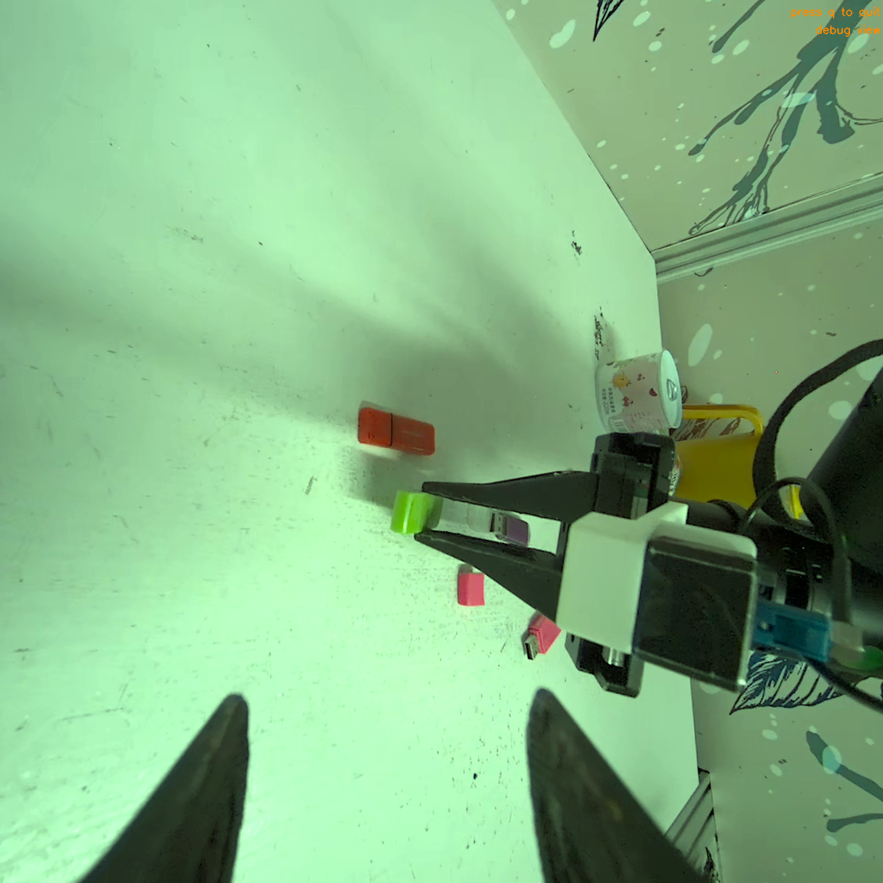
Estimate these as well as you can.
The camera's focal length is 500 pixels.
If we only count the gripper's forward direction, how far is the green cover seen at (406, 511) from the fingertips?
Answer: About 132 mm, forward only.
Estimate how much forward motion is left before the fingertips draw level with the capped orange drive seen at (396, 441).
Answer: About 165 mm.
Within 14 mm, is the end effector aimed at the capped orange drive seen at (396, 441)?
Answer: no
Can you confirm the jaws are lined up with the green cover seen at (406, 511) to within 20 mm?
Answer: no
